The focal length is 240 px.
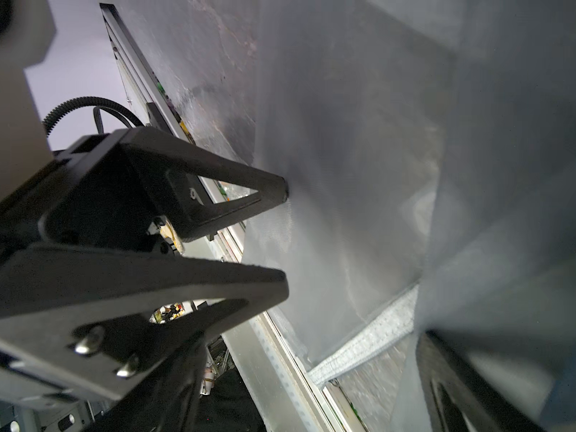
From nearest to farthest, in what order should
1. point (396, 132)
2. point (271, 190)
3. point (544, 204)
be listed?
1. point (544, 204)
2. point (396, 132)
3. point (271, 190)

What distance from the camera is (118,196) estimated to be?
0.376 feet

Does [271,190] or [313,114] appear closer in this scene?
[313,114]

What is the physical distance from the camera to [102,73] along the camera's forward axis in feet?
1.64

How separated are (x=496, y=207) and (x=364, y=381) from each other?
128mm

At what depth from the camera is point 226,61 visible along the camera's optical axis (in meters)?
0.14

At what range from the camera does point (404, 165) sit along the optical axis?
0.07m

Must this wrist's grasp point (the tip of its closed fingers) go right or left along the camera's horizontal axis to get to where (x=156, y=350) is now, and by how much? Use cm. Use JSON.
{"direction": "left", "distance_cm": 5.7}

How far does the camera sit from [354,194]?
0.09m

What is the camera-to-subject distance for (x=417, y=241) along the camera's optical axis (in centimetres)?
7.8

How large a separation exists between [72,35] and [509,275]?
633mm

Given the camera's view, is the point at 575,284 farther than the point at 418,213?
No

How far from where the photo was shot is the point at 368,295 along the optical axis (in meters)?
0.11

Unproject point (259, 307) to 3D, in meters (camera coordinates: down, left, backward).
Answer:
(0.033, 0.011, -0.097)

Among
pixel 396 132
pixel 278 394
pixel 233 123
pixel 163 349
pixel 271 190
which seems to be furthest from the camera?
pixel 278 394

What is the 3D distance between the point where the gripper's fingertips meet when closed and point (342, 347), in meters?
0.07

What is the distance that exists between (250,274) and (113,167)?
75 mm

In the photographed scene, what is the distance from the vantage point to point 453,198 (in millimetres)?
63

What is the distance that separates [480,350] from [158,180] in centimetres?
14.8

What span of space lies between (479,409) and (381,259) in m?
0.05

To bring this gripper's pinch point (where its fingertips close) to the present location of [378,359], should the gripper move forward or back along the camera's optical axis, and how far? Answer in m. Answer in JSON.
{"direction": "forward", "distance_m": 0.027}

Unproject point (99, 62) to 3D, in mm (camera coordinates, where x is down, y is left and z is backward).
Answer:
(-268, 350, -484)

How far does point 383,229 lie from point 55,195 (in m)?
0.12

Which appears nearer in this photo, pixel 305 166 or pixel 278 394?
pixel 305 166

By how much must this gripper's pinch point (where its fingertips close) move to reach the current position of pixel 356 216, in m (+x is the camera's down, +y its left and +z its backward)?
(-0.049, -0.019, -0.002)

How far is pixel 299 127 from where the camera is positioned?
10.7cm

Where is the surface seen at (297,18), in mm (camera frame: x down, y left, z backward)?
(-67, -4, -86)
